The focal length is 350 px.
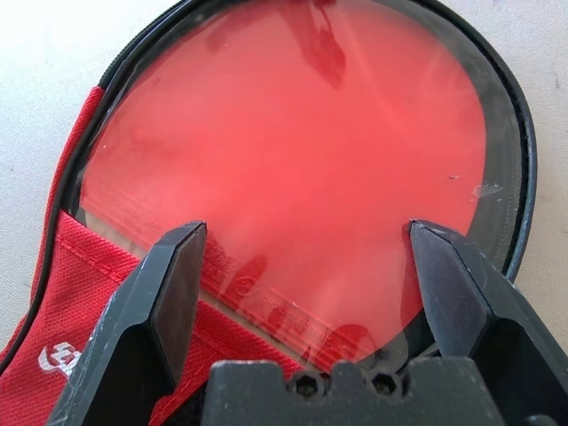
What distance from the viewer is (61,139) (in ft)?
0.528

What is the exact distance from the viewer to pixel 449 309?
0.093 metres

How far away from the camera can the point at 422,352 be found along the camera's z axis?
119mm

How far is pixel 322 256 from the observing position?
0.132 meters

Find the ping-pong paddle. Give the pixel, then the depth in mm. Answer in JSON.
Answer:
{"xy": [302, 177], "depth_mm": 143}

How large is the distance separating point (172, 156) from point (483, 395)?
132 mm

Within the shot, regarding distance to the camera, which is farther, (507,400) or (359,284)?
(359,284)

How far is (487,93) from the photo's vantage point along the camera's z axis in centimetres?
14.4

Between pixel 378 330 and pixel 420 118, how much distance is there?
0.288 ft

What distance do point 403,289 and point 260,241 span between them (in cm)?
5.5

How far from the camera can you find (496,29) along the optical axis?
0.157m

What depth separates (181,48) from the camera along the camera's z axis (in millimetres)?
165

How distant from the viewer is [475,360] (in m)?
0.083

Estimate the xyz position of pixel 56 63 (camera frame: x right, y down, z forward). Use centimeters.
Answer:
(-11.4, -7.6, 17.6)

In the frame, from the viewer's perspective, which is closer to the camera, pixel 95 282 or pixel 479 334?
pixel 479 334

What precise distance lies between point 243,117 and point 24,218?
10.5 centimetres

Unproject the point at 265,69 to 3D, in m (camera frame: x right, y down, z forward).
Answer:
(-0.006, -0.066, 0.161)
